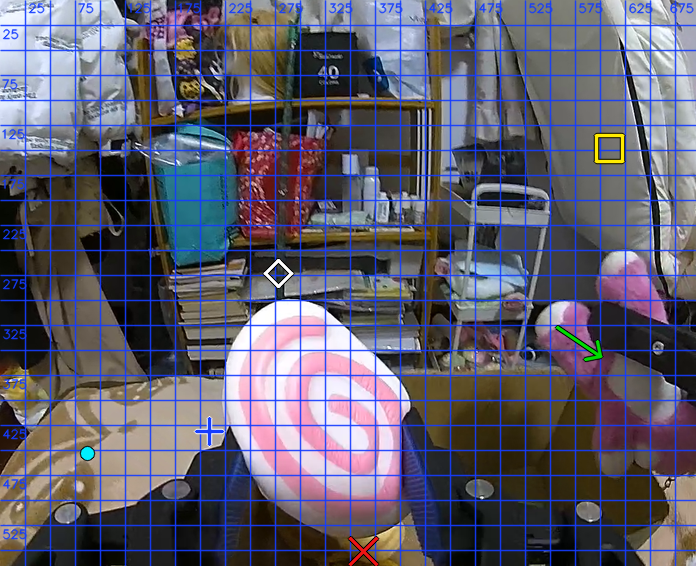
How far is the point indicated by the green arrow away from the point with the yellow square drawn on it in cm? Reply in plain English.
The estimated distance from the point with the yellow square drawn on it to the point indicated by the green arrow is 68.8 cm.
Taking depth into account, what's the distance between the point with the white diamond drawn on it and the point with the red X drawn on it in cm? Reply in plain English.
distance from the point with the white diamond drawn on it to the point with the red X drawn on it is roughly 66.5 cm
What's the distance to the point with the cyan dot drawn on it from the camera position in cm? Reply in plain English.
From the viewpoint of this photo, the point with the cyan dot drawn on it is 28.1 cm away.
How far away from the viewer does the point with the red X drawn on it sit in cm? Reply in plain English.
As far as I can tell, the point with the red X drawn on it is 19.3 cm from the camera.
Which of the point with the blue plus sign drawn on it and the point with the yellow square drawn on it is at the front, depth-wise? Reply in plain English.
The nearer to the camera, of the point with the blue plus sign drawn on it and the point with the yellow square drawn on it, is the point with the blue plus sign drawn on it.
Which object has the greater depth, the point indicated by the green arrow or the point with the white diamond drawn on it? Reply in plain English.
As for the point indicated by the green arrow and the point with the white diamond drawn on it, the farther away is the point with the white diamond drawn on it.
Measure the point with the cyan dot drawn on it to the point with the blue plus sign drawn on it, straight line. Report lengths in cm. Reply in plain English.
The distance separating the point with the cyan dot drawn on it and the point with the blue plus sign drawn on it is roughly 13.5 cm.
